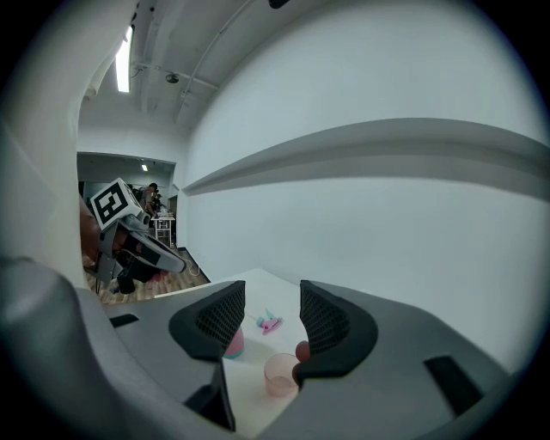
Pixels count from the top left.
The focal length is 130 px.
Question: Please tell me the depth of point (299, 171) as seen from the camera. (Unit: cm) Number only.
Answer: 70.7

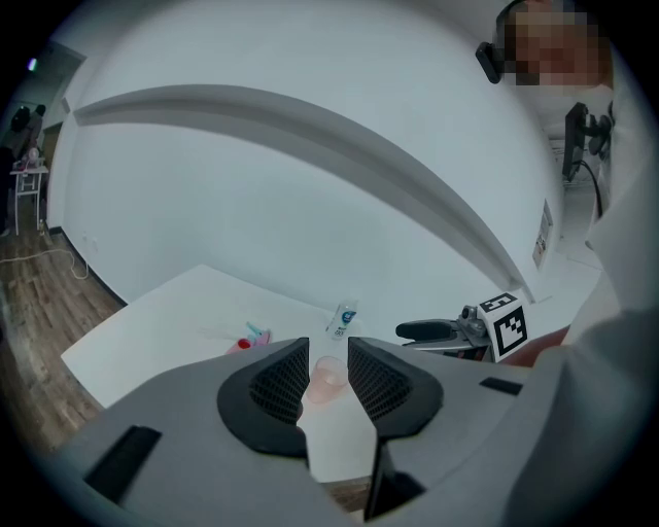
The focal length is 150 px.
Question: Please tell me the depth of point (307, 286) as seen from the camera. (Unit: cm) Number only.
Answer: 71.6

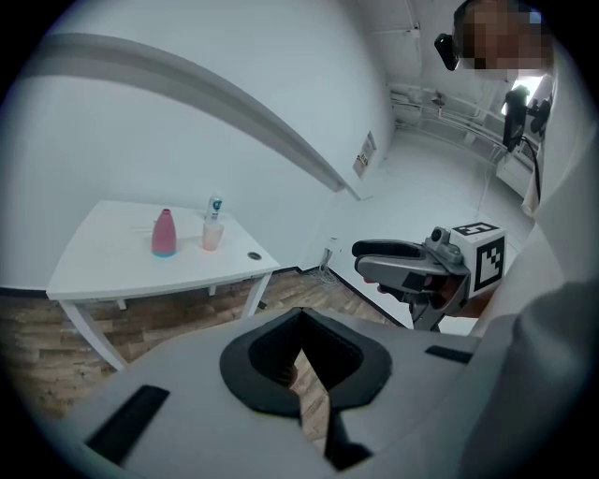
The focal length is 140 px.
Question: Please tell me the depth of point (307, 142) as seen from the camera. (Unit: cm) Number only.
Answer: 96.7

